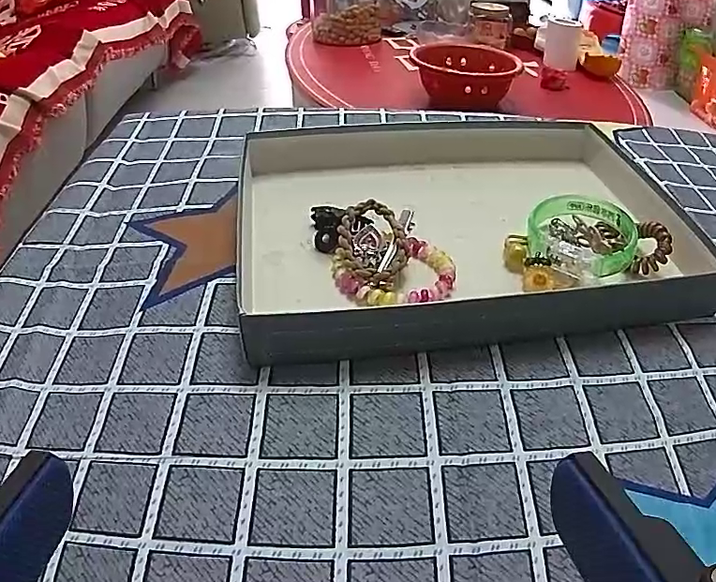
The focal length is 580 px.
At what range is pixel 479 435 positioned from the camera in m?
0.25

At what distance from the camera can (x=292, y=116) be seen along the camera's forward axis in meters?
0.54

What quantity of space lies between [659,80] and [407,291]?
2.63 metres

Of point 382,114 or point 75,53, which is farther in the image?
point 75,53

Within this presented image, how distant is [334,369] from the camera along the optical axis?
0.29 metres

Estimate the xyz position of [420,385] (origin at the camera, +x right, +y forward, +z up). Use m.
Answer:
(0.030, 0.277, -0.046)

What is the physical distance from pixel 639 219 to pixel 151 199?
371mm

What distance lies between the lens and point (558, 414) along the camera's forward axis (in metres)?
0.26

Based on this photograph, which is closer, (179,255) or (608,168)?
(179,255)

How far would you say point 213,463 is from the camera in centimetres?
23.9

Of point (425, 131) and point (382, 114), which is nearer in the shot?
point (425, 131)

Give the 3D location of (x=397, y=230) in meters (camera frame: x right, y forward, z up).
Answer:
(0.024, 0.343, 0.036)

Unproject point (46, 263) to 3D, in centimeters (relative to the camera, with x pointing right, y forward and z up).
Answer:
(-21.0, 35.1, 1.9)

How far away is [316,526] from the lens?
218mm

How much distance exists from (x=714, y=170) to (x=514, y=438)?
0.41 m

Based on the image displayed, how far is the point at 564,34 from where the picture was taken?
3.418 ft

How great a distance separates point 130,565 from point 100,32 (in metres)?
1.63

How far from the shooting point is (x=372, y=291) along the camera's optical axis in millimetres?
316

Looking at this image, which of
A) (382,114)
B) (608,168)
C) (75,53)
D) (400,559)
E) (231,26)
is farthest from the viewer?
(231,26)

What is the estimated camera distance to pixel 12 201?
99.6 centimetres

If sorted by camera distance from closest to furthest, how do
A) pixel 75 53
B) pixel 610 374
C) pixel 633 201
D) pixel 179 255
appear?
pixel 610 374 → pixel 179 255 → pixel 633 201 → pixel 75 53

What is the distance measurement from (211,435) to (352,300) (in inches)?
4.40

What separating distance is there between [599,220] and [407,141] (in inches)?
6.33
